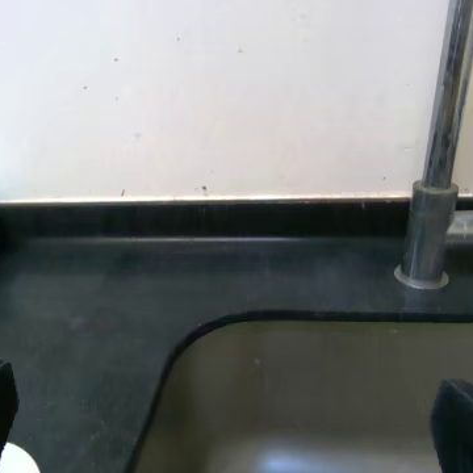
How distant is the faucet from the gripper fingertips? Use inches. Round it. 12 inches
